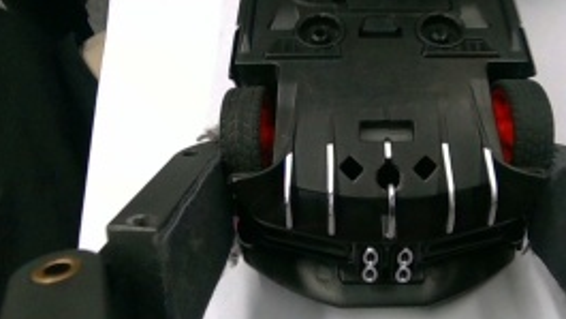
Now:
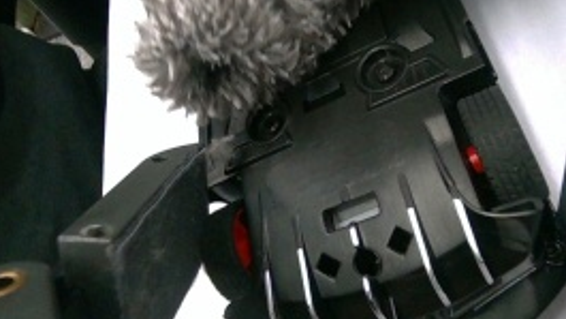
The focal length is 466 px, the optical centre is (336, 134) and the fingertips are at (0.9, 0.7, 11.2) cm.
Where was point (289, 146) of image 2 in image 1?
[337, 58]
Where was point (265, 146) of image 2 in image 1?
[312, 49]
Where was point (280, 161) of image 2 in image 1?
[325, 67]
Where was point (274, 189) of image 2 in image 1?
[314, 88]
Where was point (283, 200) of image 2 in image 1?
[321, 99]
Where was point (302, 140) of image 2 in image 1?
[352, 57]
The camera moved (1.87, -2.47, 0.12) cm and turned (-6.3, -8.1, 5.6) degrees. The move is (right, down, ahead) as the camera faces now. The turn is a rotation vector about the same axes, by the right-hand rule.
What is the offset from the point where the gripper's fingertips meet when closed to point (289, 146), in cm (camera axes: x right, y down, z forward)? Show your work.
Same point in image 1: (337, 58)
Lens distortion: small
With the camera's turn undone = (337, 58) rotated by (6.3, 8.1, -5.6) degrees = (394, 0)
Disparity in y = 0 - 146 = -146 px
Pixels from centre = 0 - 134 = -134 px
Depth = (focal length * move down - pixels from centre * move ahead) / disparity = (466 * (-2.47) - (-134) * 0.12) / (-146) = (-1151.02 - (-16.08)) / (-146) = -1134.94 / (-146) = 7.8 cm
Right of the camera = (x - centre x) * depth / focal length = (289 - 336) * 7.8 / 466 = -0.8 cm
Down from the camera = (y - centre y) * depth / focal length = (146 - 134) * 7.8 / 466 = 0.2 cm
Offset = (right, down, depth) - fingertips = (-0.8, 0.2, 7.8) - (0.9, 0.7, 11.2) = (-1.7, -0.5, -3.4) cm
If I closed now, would that point be between the fingertips? maybe
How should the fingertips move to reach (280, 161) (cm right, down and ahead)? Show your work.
Same point in image 1: (325, 67)
Lens distortion: small
With the camera's turn undone = (325, 67) rotated by (6.3, 8.1, -5.6) degrees = (382, 11)
Disparity in y = 11 - 161 = -150 px
Pixels from centre = 11 - 134 = -123 px
Depth = (focal length * move down - pixels from centre * move ahead) / disparity = (466 * (-2.47) - (-123) * 0.12) / (-150) = (-1151.02 - (-14.76)) / (-150) = -1136.26 / (-150) = 7.6 cm
Right of the camera = (x - centre x) * depth / focal length = (280 - 336) * 7.6 / 466 = -0.9 cm
Down from the camera = (y - centre y) * depth / focal length = (161 - 134) * 7.6 / 466 = 0.4 cm
Offset = (right, down, depth) - fingertips = (-0.9, 0.4, 7.6) - (0.9, 0.7, 11.2) = (-1.8, -0.3, -3.6) cm
If I closed now, would that point be between the fingertips? maybe
